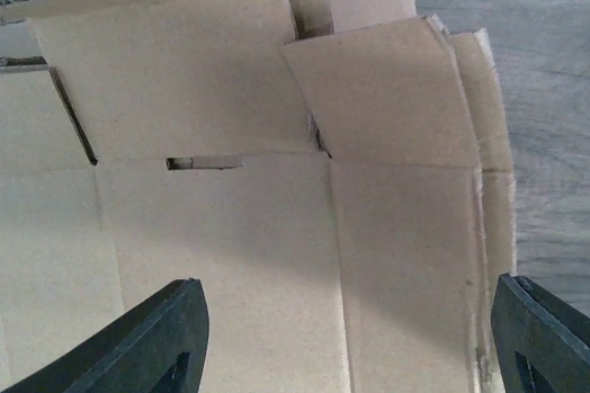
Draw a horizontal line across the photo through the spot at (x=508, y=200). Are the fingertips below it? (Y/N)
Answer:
Y.
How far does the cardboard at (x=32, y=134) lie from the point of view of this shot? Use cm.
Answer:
16.9 centimetres.
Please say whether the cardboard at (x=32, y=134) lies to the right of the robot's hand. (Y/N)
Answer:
N.
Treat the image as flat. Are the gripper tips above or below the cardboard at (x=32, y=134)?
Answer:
Below.
